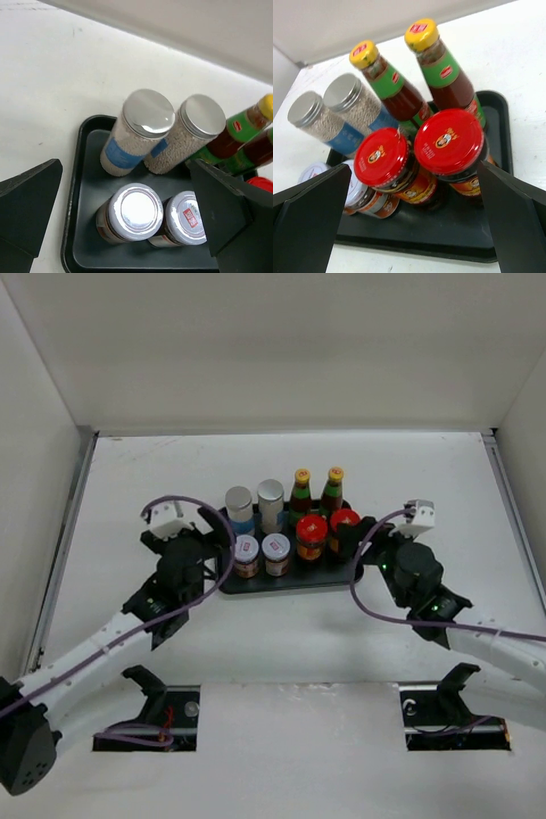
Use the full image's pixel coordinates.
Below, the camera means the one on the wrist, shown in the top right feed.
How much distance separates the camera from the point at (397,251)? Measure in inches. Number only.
11.6
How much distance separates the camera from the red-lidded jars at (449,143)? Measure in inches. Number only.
7.8
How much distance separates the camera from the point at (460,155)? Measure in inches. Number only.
7.4
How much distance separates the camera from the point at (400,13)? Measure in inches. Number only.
22.6
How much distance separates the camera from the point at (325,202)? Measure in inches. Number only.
4.5
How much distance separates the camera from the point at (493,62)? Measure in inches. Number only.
15.5
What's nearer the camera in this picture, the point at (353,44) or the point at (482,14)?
point at (482,14)
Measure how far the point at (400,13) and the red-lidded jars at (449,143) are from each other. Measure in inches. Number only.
19.5
